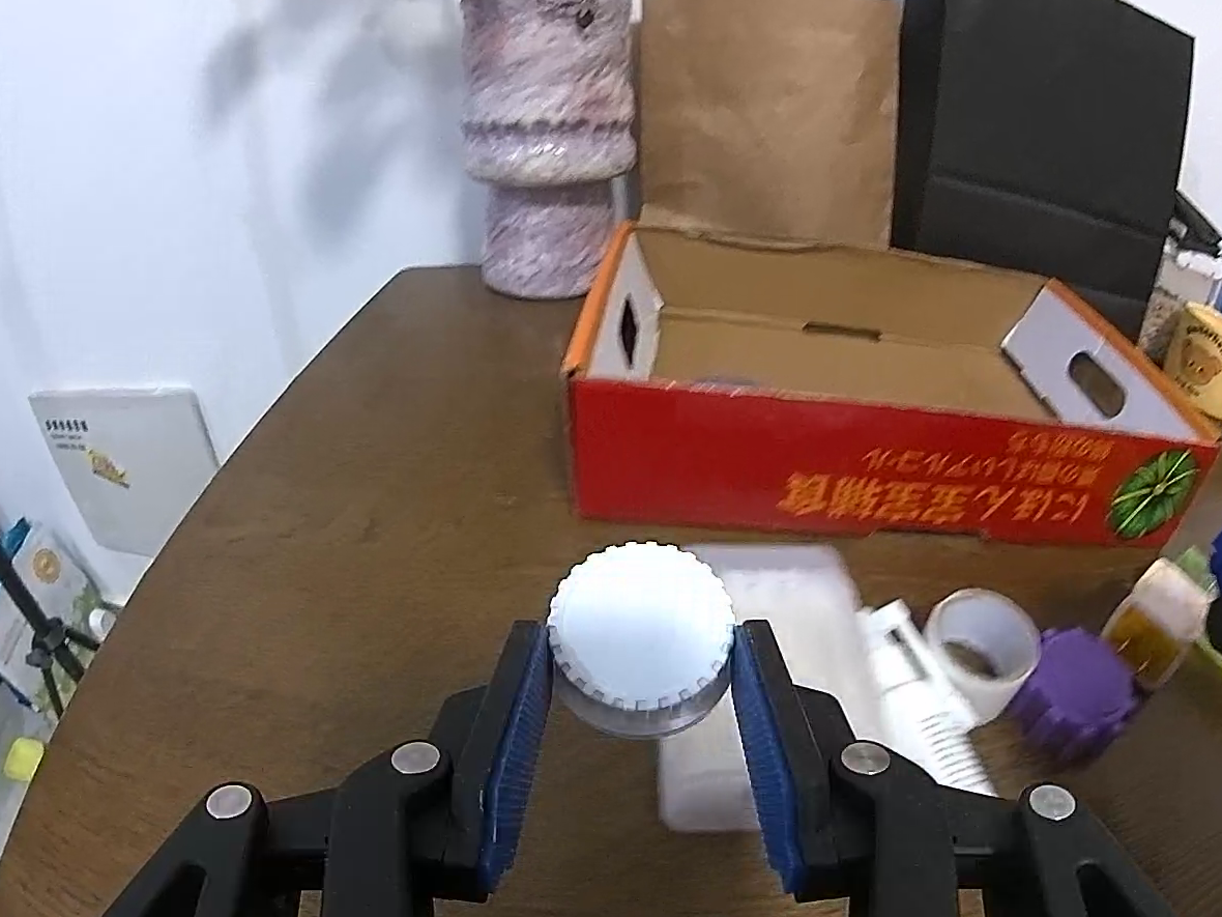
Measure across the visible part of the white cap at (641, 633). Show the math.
Real size ~ 3.9 cm
Opposite edges: (641, 543), (641, 737)
Size in the image = 737 - 543 = 194 px
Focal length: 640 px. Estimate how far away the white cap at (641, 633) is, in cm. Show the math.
Distance = focal length * real size / size in the image = 640 * 3.9 / 194 = 12.9 cm
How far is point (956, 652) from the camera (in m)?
0.215
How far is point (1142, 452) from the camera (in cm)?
22.5
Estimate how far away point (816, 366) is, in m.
0.399
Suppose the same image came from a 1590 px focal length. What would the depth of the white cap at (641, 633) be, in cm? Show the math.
Distance = focal length * real size / size in the image = 1590 * 3.9 / 194 = 32.0 cm
